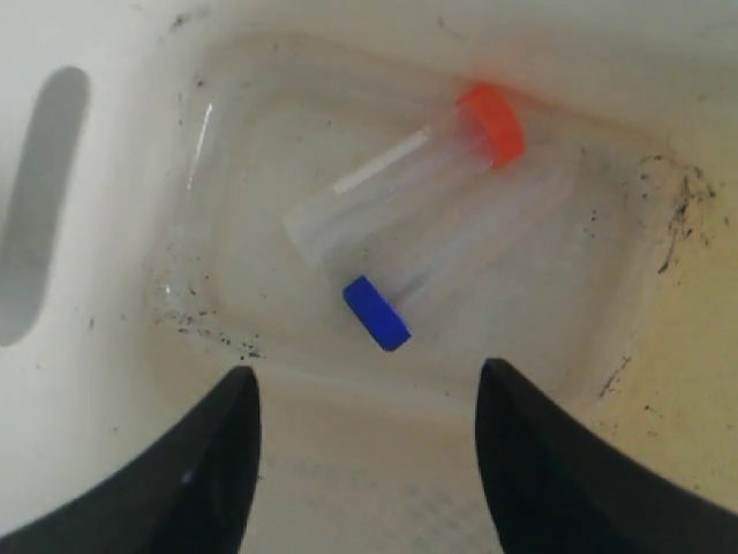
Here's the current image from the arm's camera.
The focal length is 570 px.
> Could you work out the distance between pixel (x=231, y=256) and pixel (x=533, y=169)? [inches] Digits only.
5.5
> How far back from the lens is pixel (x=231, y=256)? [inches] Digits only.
10.0
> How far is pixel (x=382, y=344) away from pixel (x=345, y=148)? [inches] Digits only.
3.5
